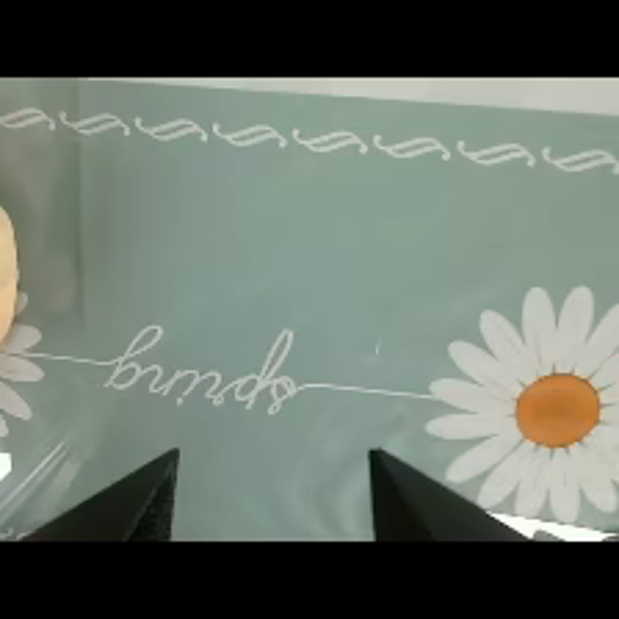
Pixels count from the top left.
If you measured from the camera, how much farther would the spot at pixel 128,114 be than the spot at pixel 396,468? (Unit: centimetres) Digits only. 11.1
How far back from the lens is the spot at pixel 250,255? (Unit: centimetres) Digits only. 30.1
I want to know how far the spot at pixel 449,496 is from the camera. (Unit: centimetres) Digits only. 15.7
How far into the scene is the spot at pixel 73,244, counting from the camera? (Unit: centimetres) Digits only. 31.2
